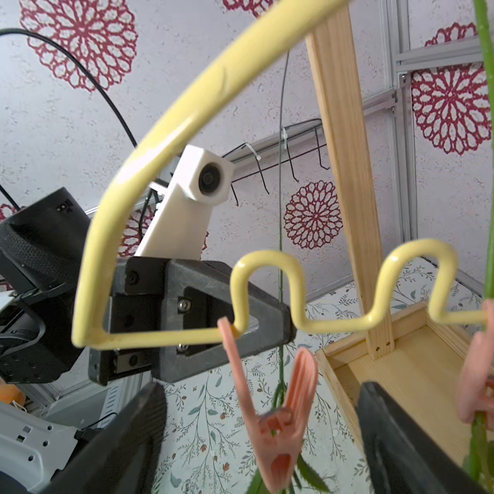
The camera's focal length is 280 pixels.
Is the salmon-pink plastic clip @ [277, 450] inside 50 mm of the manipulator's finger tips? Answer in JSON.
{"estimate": true}
